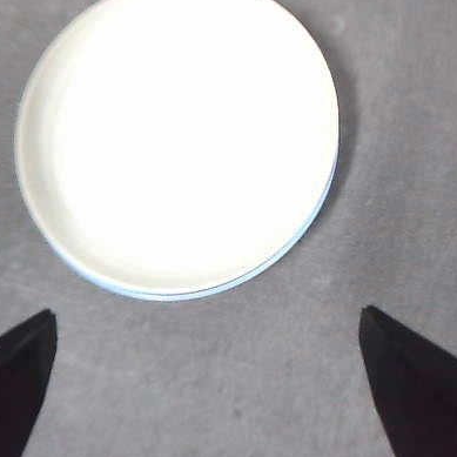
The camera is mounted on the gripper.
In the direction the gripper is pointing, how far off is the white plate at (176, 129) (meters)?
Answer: 0.246 meters from the fingertips.
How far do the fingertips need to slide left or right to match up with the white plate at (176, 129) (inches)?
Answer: Probably 0.8 inches to the left.
